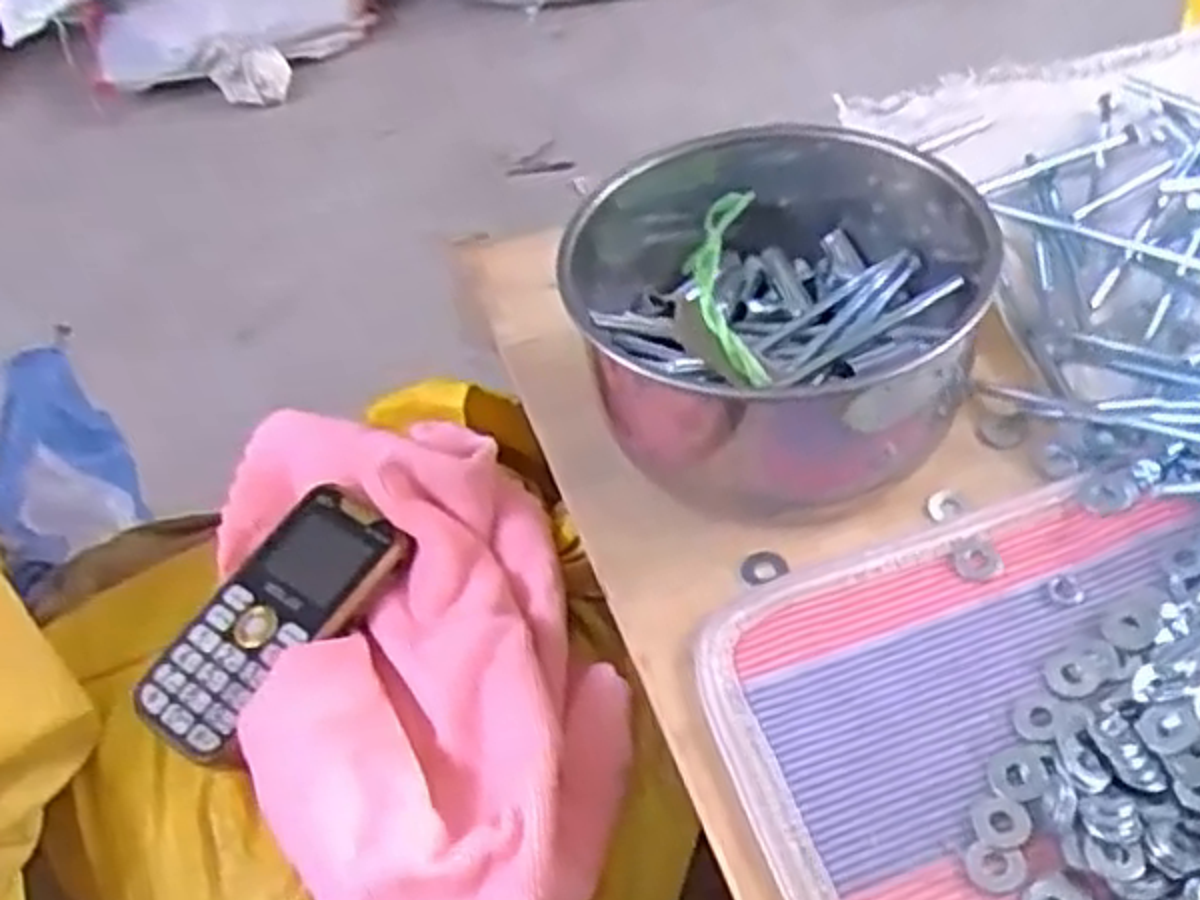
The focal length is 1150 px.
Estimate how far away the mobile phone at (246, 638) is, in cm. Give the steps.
Edge pixels: (372, 508), (170, 744)
Actual span across the line of sight ≈ 13.2 cm
Span in the image = sqrt((372 - 170)^2 + (744 - 508)^2) = 311 px
Distance from the camera = focal length * actual span / span in the image = 1150 * 13.2 / 311 = 48.8 cm
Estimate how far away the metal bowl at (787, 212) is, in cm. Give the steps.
Edge pixels: (557, 278), (997, 278)
Actual span across the line of sight ≈ 18.8 cm
Span in the image = 997 - 557 = 440 px
Distance from the camera = focal length * actual span / span in the image = 1150 * 18.8 / 440 = 49.1 cm
